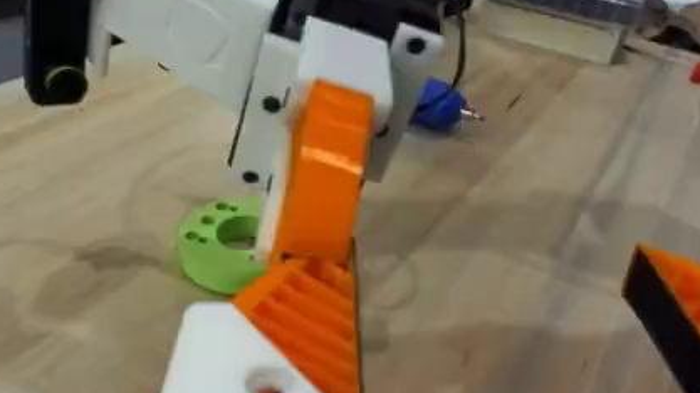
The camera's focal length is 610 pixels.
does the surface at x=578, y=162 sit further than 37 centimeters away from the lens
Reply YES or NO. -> YES.
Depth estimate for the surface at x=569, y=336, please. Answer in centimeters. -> 39.9 centimeters.
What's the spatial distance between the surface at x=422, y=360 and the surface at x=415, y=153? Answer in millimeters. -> 252 millimeters.
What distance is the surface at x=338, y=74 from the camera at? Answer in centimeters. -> 19.6 centimeters.
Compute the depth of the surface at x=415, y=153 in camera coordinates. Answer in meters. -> 0.579 meters.
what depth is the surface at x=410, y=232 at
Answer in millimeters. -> 476 millimeters.
